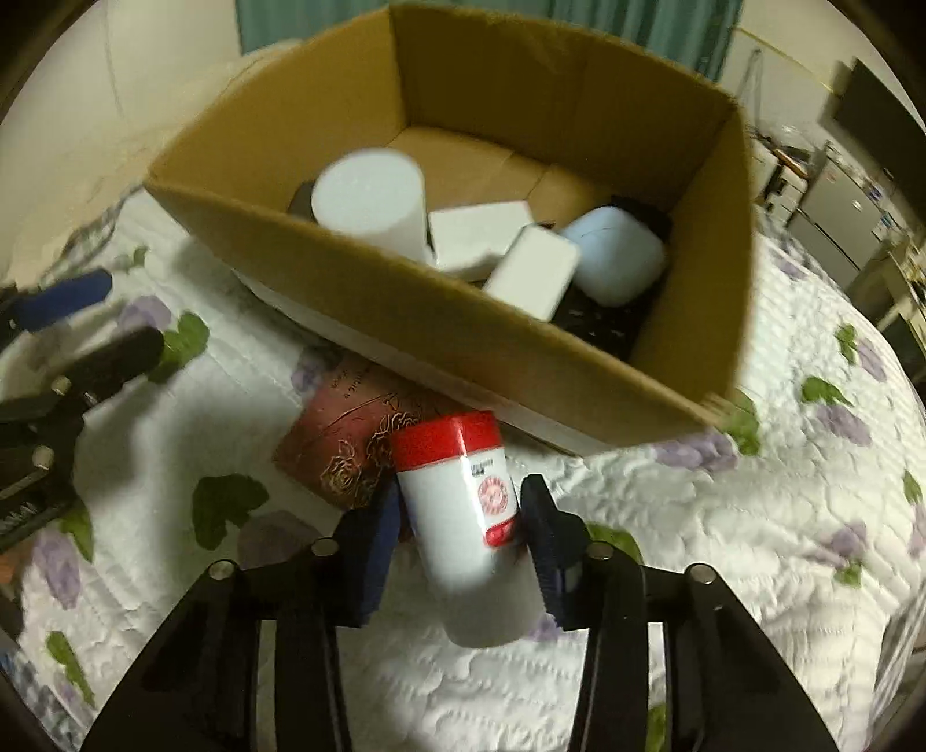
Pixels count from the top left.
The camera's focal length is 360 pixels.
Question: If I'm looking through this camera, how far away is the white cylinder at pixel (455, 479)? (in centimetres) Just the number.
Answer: 9.8

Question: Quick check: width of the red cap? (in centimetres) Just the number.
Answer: 1.2

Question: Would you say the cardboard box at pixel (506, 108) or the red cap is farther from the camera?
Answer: cardboard box

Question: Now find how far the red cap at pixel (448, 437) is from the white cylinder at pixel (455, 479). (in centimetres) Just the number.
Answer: 1.2

